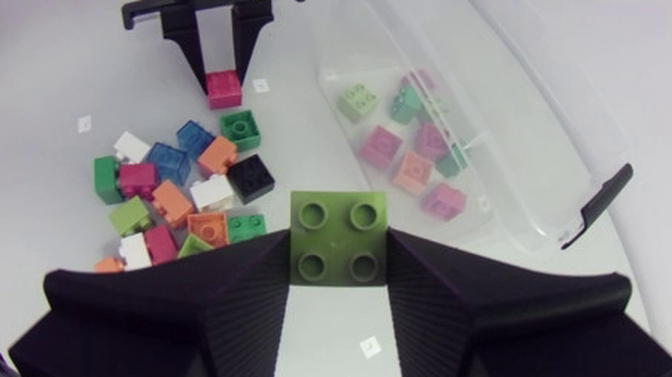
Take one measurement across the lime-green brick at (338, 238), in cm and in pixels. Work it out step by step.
Real size ≈ 2.9 cm
Opposite edges: (338, 192), (338, 286)
Size in pixels = 286 - 192 = 94 px
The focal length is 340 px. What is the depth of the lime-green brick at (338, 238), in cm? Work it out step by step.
Distance = focal length * real size / size in pixels = 340 * 2.9 / 94 = 10.5 cm
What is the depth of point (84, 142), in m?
0.27
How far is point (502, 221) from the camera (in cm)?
15.1
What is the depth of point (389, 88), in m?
0.24
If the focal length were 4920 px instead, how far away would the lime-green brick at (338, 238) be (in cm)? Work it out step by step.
Distance = focal length * real size / size in pixels = 4920 * 2.9 / 94 = 151.8 cm
